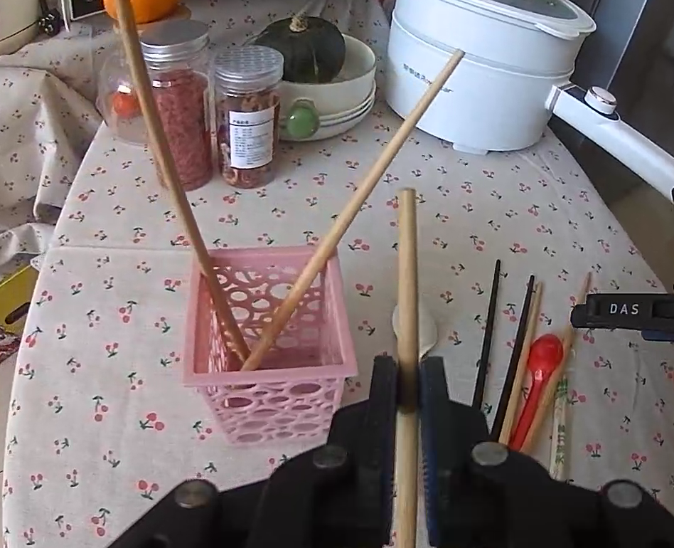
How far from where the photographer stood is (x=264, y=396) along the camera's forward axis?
0.201 m

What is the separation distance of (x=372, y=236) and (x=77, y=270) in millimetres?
256

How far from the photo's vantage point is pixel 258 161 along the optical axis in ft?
1.237

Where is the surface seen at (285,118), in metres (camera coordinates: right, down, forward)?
(-0.048, -0.134, 0.364)

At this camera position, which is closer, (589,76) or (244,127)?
(244,127)

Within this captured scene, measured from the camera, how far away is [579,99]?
0.375m

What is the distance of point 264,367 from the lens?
285 millimetres

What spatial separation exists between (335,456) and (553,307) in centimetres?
32.0

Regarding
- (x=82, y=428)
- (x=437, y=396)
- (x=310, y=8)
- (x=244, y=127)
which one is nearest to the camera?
(x=437, y=396)

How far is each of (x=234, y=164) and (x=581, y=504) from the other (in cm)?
36.8

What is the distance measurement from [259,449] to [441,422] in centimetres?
19.7

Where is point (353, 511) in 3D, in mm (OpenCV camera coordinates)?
(2, 42, 70)

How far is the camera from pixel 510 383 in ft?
0.947

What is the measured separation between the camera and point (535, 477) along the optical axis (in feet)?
0.221

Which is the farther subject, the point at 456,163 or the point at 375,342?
the point at 456,163

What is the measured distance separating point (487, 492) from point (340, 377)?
0.382ft

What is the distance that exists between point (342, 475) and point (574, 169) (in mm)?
524

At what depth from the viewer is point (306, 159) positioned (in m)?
0.432

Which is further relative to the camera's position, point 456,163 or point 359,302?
point 456,163

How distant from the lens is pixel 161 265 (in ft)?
1.090

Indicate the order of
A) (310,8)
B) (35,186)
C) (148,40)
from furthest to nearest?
(310,8), (35,186), (148,40)

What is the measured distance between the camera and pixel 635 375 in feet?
0.971

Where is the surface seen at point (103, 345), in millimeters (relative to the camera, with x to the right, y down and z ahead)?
(-172, 52, 285)
